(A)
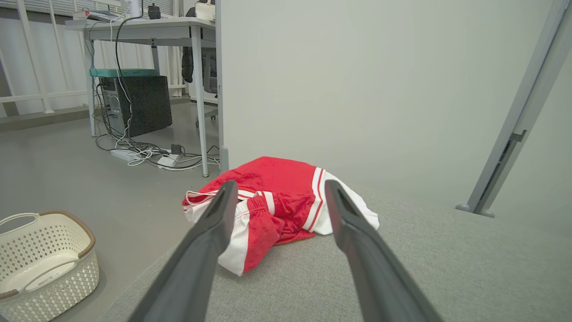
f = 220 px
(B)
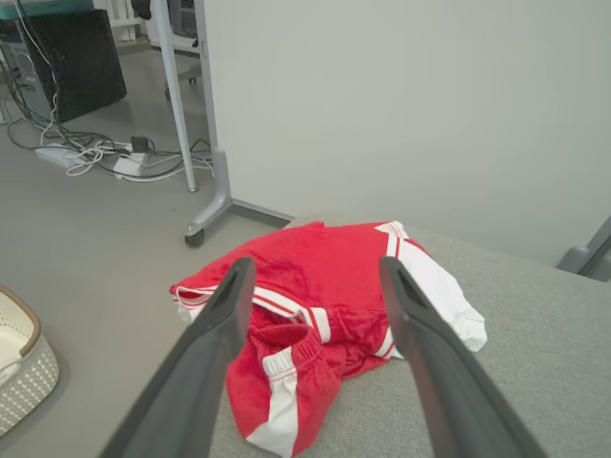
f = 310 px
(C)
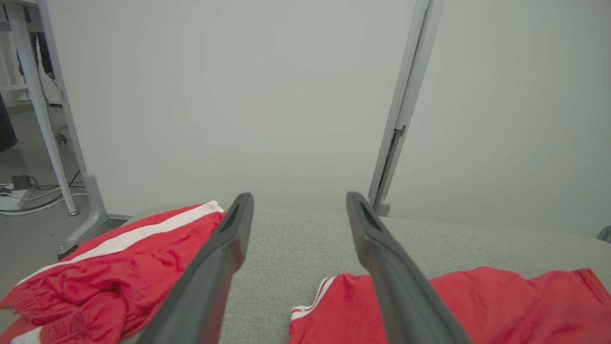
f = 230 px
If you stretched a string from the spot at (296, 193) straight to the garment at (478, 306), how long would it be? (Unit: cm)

59.3 centimeters.

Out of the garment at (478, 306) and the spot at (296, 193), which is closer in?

The garment at (478, 306).

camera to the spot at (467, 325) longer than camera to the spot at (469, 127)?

No.

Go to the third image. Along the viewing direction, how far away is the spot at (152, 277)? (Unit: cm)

26.1 centimeters.

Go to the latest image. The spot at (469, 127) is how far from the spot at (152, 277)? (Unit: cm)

83.6 centimeters.

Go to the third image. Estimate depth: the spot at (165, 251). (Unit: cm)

30.6 centimeters.

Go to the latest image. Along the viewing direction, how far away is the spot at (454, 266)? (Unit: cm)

34.4 centimeters.

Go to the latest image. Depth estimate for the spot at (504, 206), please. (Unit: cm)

80.7 centimeters.

